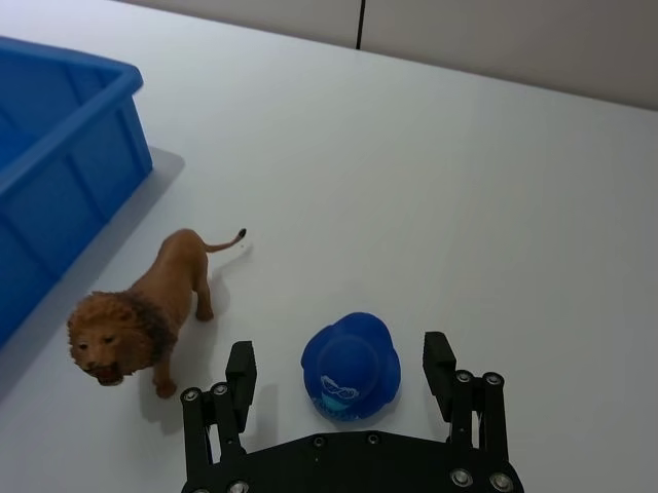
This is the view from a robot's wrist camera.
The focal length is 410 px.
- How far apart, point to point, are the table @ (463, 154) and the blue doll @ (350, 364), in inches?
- about 9.0 in
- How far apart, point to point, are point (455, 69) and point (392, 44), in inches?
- about 2.8 in
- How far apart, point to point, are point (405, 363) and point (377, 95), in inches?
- about 10.3 in
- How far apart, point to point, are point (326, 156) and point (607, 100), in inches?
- about 12.0 in
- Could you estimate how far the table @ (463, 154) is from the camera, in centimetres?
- about 32.8 cm
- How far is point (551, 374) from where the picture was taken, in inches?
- about 8.3 in
